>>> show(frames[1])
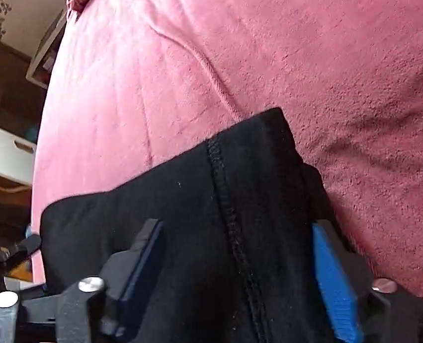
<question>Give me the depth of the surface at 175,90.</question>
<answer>About 12.2 inches.</answer>
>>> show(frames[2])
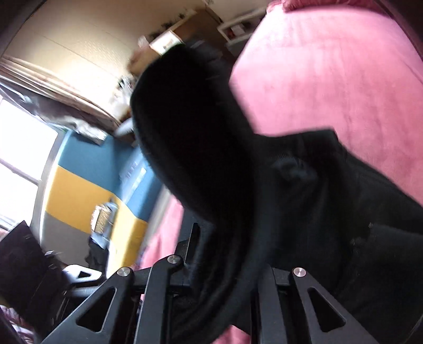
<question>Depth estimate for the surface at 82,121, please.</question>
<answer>About 33.6 inches.</answer>
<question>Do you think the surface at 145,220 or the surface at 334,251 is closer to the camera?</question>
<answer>The surface at 334,251.</answer>
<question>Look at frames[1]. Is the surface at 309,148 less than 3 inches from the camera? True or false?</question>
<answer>False.</answer>
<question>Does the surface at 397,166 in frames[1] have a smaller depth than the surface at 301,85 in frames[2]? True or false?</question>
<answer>True.</answer>
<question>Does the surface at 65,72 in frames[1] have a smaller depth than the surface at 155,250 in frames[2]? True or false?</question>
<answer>False.</answer>
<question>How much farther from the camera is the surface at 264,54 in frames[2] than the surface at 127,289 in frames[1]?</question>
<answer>9.0 inches.</answer>
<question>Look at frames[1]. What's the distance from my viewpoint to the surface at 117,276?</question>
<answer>About 3.4 inches.</answer>
